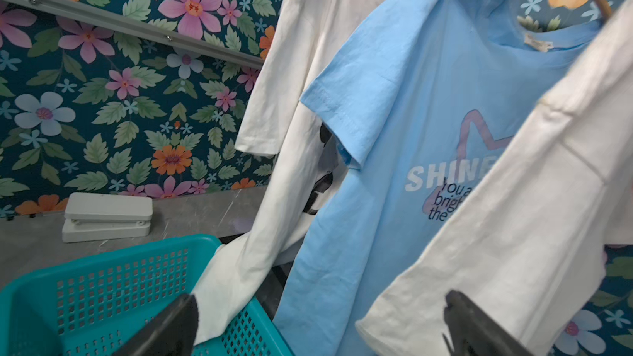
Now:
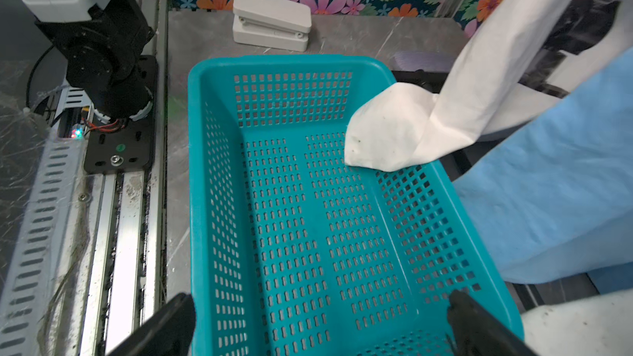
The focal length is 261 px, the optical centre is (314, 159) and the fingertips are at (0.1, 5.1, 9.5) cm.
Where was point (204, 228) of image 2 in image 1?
out of view
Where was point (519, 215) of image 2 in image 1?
[315, 326]
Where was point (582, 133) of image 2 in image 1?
[314, 262]
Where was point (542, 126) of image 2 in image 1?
[299, 263]
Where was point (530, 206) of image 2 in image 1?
[317, 317]
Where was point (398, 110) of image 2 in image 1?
[222, 271]
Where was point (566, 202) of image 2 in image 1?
[330, 306]
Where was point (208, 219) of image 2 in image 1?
out of view
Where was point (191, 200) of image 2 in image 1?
out of view
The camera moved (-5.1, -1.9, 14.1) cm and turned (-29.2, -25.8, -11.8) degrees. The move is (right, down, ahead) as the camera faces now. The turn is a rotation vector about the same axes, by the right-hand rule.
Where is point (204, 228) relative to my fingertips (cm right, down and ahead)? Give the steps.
Match in image 1: out of view, so can't triangulate
Depth ≈ 21.2 cm
Right of the camera ≈ -9.0 cm
Down from the camera ≈ 5.3 cm
Offset = (right, down, depth) - fingertips = (-9.0, 5.3, 21.2) - (0.1, 5.1, 9.5) = (-9.1, 0.2, 11.7) cm
Between the fingers? no
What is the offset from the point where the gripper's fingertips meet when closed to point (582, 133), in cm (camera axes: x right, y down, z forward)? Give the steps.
Match in image 1: (314, 262)
Lens distortion: small
Without the rotation = (314, 262) rotated by (29.2, 25.8, 11.8) degrees = (429, 136)
Disparity in x = 429 - 582 = -153 px
Pixels from centre = 429 - 314 = 115 px
Depth = (focal length * move right - pixels from centre * move ahead) / disparity = (261 * (-5.1) - 115 * 14.1) / (-153) = (-1331.1 - 1621.5) / (-153) = -2952.6 / (-153) = 19.3 cm
Right of the camera = (x - centre x) * depth / focal length = (582 - 314) * 19.3 / 261 = 19.8 cm
Down from the camera = (y - centre y) * depth / focal length = (133 - 159) * 19.3 / 261 = -1.9 cm
Offset = (right, down, depth) - fingertips = (19.8, -1.9, 19.3) - (0.1, 5.1, 9.5) = (19.7, -7.0, 9.8) cm
Between the fingers? no
